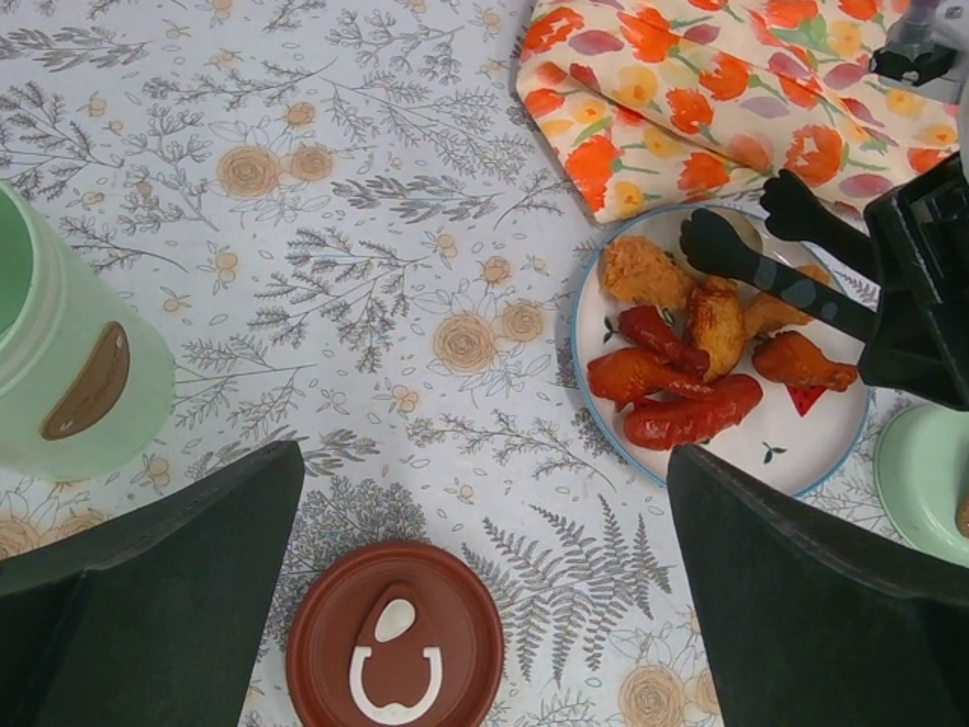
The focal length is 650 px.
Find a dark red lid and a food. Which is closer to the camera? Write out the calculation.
Dark red lid: at (395, 642), depth ~ 34.0 cm
Food: at (792, 364), depth ~ 40.5 cm
Comparison: 34.0 < 40.5
Closer to the camera: dark red lid
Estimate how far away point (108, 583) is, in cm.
7.4
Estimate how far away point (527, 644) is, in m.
0.37
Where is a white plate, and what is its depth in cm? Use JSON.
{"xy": [788, 447], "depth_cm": 41.7}
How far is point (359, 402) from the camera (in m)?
0.39
